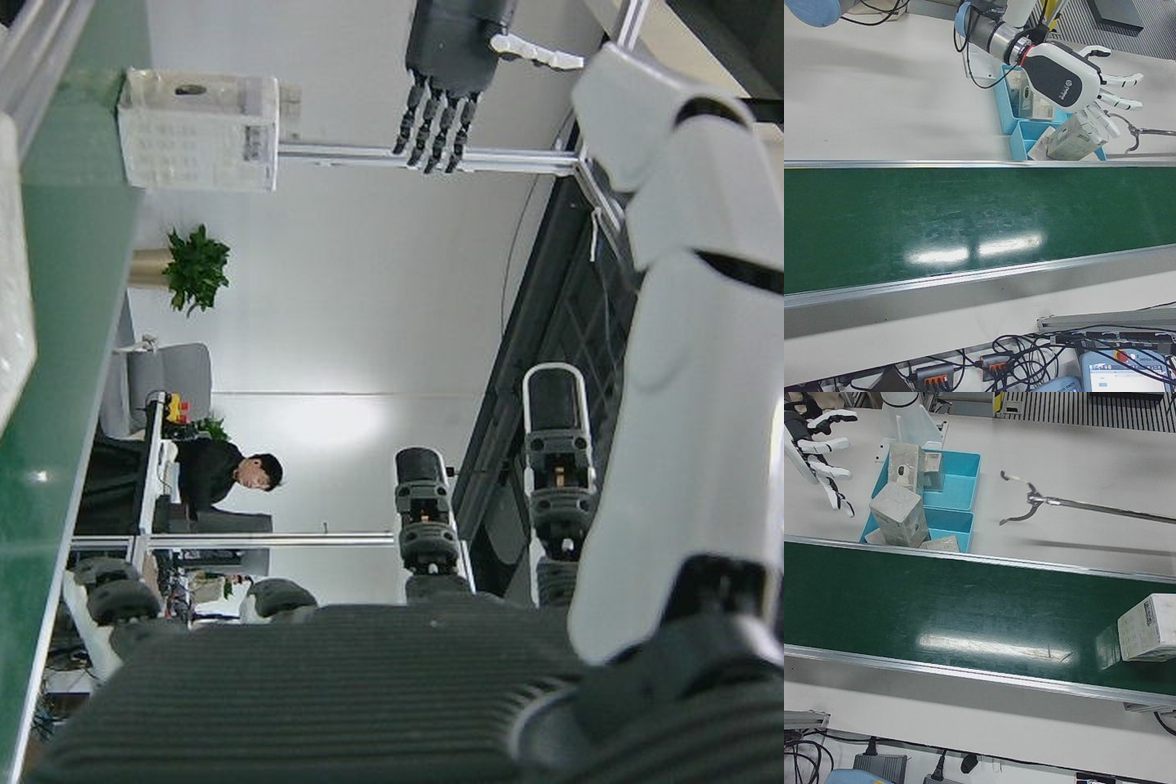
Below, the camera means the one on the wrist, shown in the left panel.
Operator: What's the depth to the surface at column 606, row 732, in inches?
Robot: 4.0 in
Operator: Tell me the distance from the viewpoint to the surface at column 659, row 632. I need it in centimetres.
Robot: 11.2 cm
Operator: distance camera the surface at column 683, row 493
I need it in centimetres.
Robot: 12.3 cm
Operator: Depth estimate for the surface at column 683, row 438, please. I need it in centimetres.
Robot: 12.7 cm
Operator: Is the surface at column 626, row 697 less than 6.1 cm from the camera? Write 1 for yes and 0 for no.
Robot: 0
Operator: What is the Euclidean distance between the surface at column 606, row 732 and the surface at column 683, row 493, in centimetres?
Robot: 4.0 cm
